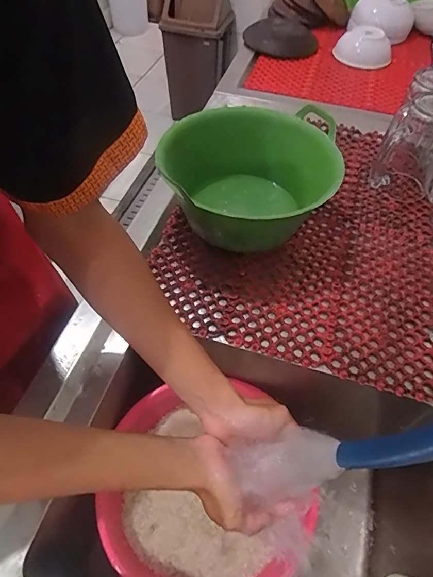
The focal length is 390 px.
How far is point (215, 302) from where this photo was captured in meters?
0.56

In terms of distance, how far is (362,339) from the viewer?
20.65 inches

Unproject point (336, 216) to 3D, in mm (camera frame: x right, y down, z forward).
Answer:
(206, -124, 672)

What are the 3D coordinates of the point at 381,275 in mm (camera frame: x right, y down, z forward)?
(249, -19, 593)

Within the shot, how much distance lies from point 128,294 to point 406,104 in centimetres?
59.7

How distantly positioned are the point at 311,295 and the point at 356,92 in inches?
27.61

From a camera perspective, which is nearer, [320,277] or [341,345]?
[341,345]

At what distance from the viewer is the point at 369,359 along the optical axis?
0.51 meters

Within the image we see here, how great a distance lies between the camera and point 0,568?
14.48 inches

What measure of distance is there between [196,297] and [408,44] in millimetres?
1127

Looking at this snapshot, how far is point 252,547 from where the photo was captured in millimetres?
517

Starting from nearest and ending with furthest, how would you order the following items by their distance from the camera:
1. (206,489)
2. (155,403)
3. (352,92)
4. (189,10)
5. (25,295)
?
(206,489), (25,295), (155,403), (352,92), (189,10)

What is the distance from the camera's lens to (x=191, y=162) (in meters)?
0.70

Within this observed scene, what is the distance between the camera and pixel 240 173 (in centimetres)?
69.0

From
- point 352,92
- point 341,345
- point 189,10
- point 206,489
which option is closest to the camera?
point 206,489

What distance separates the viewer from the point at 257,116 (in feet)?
2.15

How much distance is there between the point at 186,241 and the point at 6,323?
0.28m

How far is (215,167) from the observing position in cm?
69.9

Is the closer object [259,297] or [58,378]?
[58,378]

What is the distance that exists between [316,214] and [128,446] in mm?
485

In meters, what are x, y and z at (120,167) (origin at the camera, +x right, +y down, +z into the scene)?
(-0.087, -0.110, 0.356)

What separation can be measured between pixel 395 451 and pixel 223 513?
196 mm

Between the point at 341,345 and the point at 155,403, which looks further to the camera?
the point at 155,403
